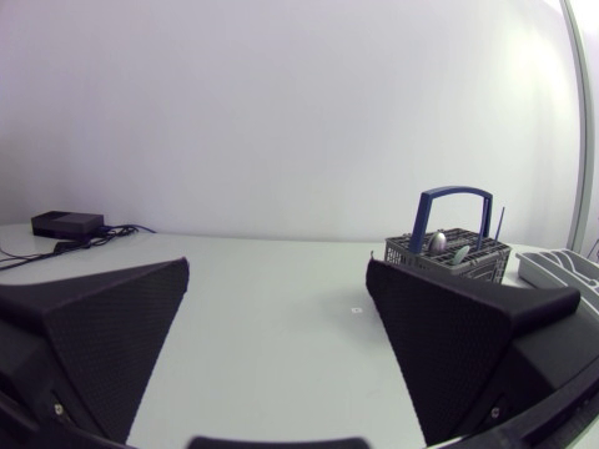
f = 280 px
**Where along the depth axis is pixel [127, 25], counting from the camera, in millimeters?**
Approximately 588 millimeters.

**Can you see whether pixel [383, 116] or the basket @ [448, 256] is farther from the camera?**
Pixel [383, 116].

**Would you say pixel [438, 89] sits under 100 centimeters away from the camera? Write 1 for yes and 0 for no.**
1

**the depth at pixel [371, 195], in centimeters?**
Approximately 80.4 centimeters.

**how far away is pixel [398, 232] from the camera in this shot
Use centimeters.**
About 84.6 centimeters from the camera.

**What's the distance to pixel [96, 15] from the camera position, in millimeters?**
554 millimeters from the camera.

